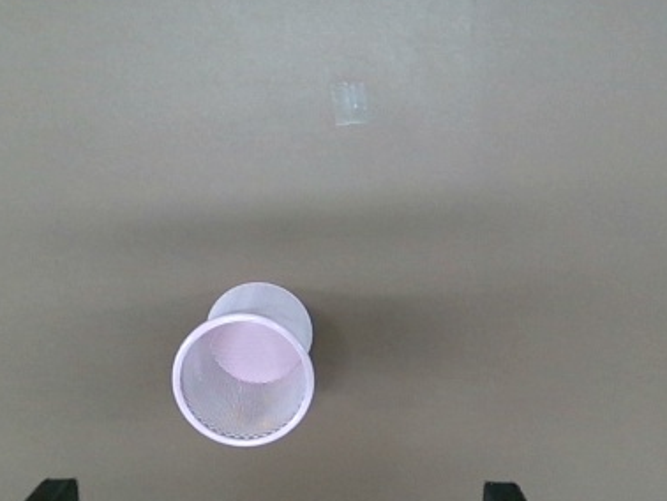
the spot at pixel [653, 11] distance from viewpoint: 48 centimeters
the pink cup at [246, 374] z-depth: 53 centimeters
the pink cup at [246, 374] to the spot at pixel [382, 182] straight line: 18 centimeters
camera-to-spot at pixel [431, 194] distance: 51 centimeters
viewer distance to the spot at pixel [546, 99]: 49 centimeters
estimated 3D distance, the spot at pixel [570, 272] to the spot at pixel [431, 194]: 12 centimeters
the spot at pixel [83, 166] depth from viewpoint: 50 centimeters
